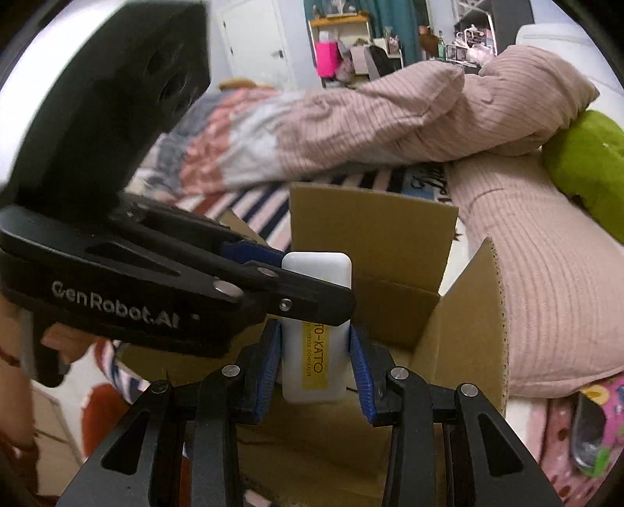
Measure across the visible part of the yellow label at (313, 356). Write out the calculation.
Physical size ≈ 1.2 cm
Opposite edges: (303, 356), (328, 356)
Size in pixels = 328 - 303 = 25 px
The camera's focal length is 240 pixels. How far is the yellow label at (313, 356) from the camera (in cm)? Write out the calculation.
Distance from the camera = focal length · physical size / size in pixels = 240 · 1.2 / 25 = 11.5 cm
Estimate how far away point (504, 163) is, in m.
0.33
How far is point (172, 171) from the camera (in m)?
0.59
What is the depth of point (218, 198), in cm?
55.2
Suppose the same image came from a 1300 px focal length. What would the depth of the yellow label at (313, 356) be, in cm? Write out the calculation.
Distance from the camera = focal length · physical size / size in pixels = 1300 · 1.2 / 25 = 62.4 cm
